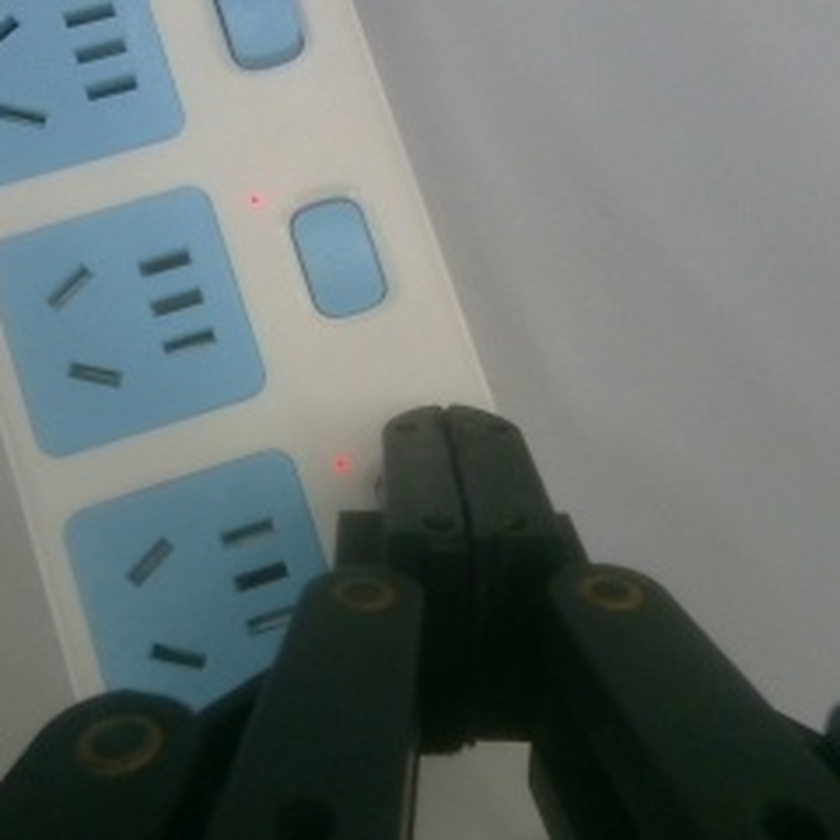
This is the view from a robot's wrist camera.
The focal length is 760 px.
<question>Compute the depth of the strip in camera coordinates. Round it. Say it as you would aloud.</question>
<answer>Eleven centimetres.</answer>
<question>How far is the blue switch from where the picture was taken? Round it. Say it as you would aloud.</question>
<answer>Twelve centimetres.</answer>
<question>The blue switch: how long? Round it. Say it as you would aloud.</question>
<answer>Two centimetres.</answer>
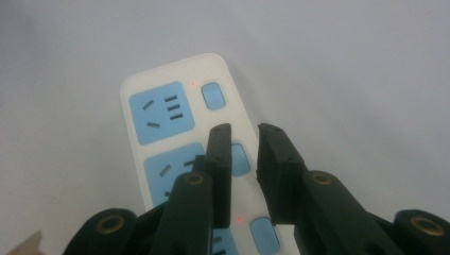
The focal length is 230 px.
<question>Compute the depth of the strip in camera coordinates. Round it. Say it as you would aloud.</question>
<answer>Fourteen centimetres.</answer>
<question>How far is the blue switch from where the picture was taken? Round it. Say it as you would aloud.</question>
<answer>Fourteen centimetres.</answer>
